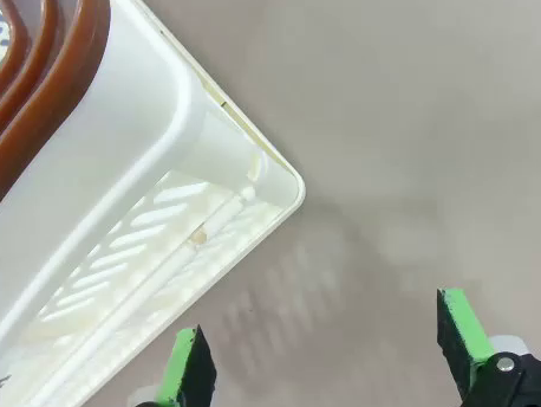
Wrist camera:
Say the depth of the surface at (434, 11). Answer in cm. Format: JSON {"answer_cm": 24.9}
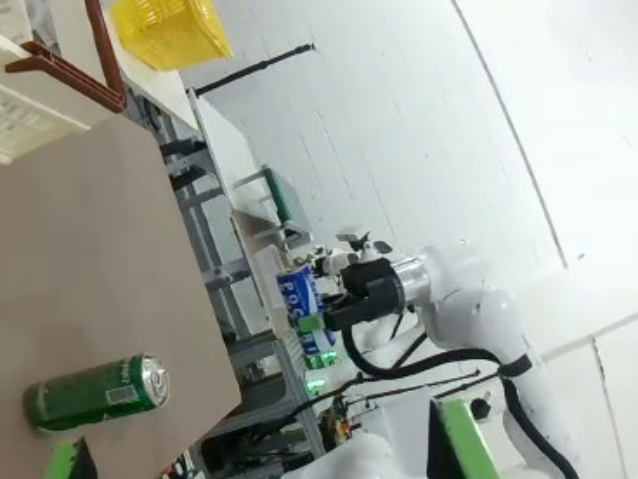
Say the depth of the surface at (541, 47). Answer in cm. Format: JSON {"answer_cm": 425.0}
